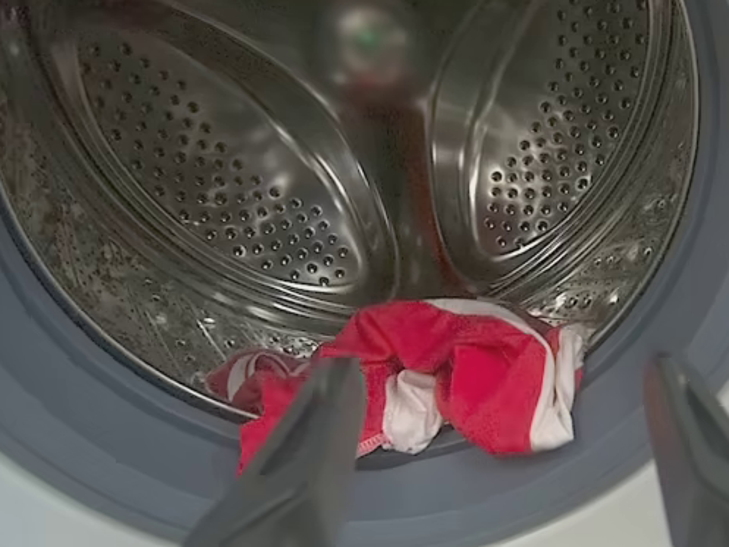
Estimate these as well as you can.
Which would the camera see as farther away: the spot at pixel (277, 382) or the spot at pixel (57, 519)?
The spot at pixel (277, 382) is further away.

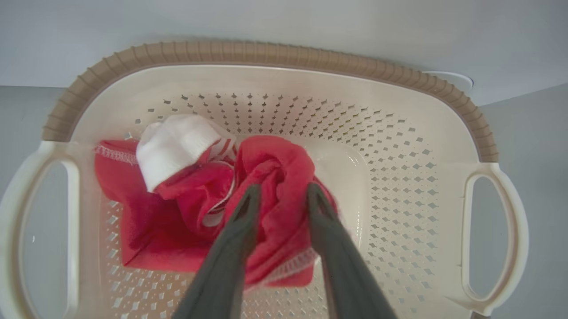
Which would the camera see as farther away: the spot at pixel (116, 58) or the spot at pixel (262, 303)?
The spot at pixel (262, 303) is further away.

